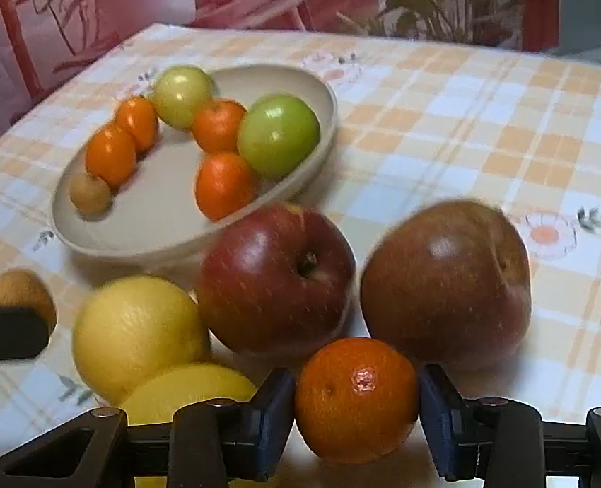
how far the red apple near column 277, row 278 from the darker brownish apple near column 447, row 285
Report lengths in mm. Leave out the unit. 62
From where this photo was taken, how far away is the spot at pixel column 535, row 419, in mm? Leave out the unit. 86
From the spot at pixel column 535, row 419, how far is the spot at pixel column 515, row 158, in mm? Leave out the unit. 222
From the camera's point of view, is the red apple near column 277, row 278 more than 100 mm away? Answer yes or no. Yes
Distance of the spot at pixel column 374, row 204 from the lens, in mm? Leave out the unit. 281
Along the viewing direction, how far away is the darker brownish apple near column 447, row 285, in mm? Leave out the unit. 164
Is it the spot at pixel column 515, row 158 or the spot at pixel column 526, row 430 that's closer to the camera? spot at pixel column 526, row 430
